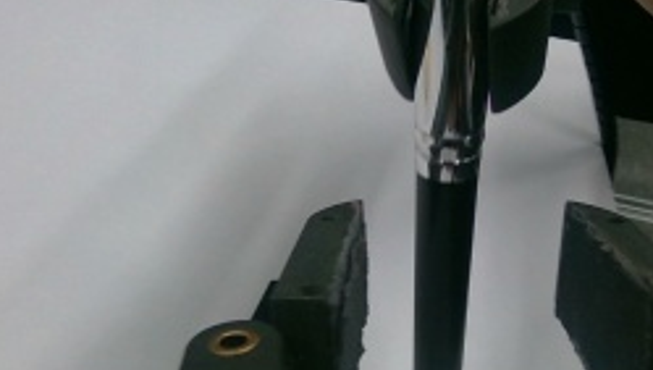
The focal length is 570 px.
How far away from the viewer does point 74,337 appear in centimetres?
22.1

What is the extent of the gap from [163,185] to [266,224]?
0.056 m

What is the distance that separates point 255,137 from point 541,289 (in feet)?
0.565

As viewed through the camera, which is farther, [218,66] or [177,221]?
[218,66]

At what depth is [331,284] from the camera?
0.254 feet

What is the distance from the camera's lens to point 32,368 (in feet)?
0.689

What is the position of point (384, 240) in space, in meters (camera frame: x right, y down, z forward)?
(0.028, 0.026, 0.266)

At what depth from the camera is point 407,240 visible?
0.877ft

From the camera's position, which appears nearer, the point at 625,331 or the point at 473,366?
the point at 625,331

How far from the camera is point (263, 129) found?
1.084 ft

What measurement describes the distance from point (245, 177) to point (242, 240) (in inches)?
1.76

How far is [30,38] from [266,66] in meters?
0.148

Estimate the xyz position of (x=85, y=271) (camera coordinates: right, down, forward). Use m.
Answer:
(-0.096, 0.035, 0.245)

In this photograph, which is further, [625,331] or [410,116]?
[410,116]

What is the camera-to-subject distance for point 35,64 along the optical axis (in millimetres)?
372

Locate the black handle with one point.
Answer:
[441, 292]

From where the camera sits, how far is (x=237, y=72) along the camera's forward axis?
378mm

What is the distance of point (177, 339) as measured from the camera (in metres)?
0.221
